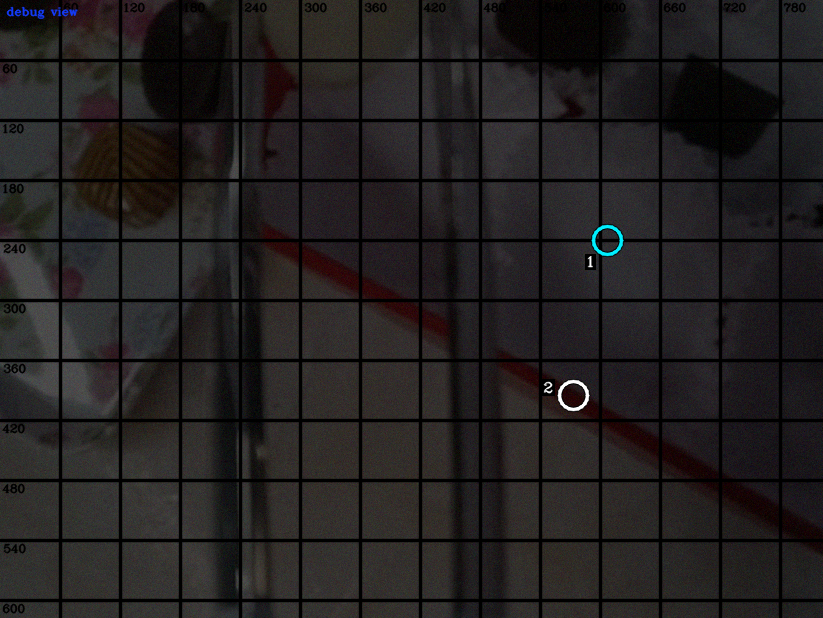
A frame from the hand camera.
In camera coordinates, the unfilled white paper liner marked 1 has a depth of 21.8 centimetres.
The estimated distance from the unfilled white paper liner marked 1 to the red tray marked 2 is 6.6 centimetres.
